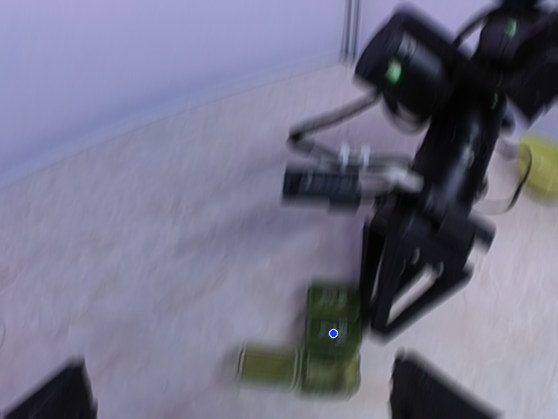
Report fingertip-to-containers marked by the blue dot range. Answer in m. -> 0.160 meters
